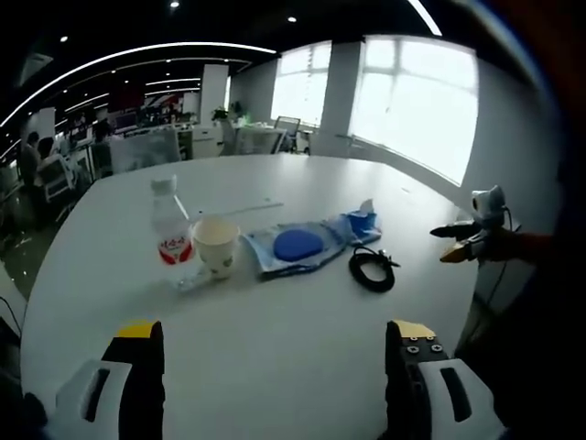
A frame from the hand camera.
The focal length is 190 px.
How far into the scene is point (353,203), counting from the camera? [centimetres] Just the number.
57.5
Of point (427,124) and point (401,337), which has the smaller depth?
point (401,337)
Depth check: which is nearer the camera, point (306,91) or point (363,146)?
point (363,146)
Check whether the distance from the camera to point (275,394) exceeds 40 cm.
No.
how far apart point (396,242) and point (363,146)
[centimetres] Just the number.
223.4
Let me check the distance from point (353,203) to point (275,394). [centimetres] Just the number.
54.2
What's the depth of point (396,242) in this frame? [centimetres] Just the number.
43.2
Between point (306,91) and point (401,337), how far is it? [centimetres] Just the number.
375.2
